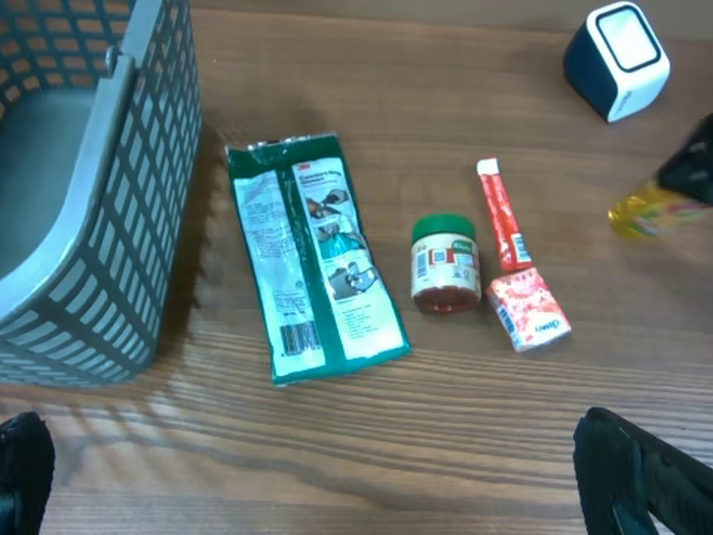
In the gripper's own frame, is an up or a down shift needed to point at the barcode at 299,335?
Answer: down
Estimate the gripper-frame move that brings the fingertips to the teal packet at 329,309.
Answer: 0.4 cm to the right / 18.0 cm down / 34.9 cm forward
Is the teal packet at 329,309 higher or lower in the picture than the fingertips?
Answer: higher
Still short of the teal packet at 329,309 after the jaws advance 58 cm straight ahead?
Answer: no
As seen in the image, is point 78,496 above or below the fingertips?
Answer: below
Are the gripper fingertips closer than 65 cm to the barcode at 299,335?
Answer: yes
